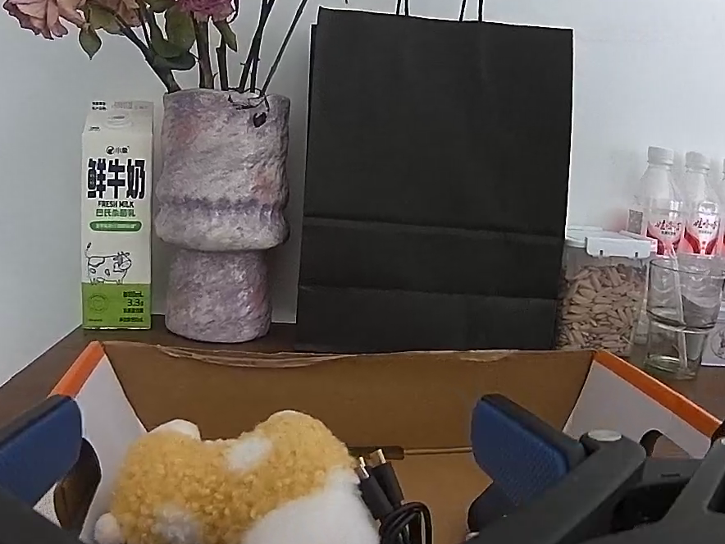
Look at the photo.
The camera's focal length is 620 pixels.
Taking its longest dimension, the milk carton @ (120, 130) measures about 23 cm.
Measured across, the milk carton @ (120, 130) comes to 7 cm.
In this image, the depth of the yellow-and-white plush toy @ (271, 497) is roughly 22 cm.
